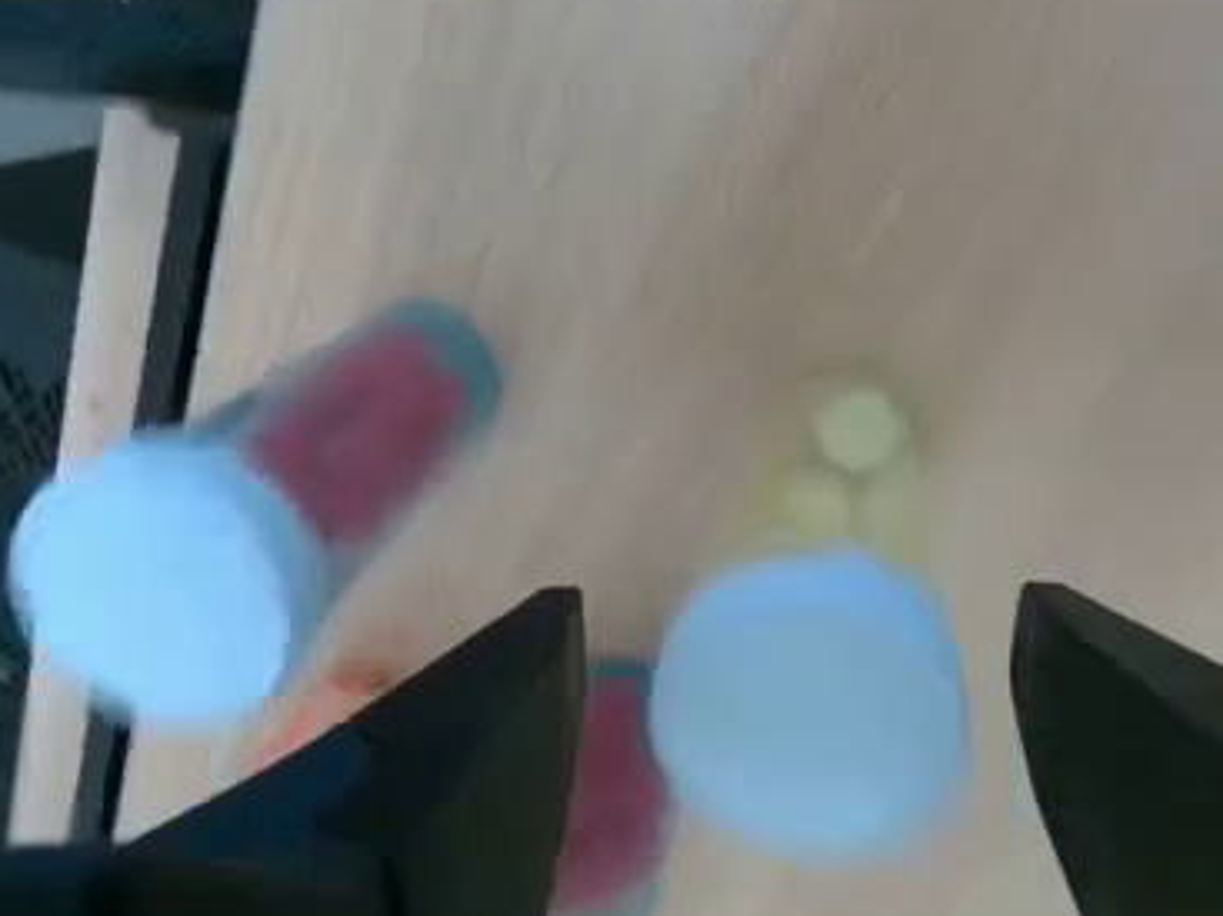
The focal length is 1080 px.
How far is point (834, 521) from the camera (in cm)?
14.2
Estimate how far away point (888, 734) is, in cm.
8.5
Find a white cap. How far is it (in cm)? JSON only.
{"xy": [168, 564], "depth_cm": 9.2}
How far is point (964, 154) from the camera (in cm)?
12.7
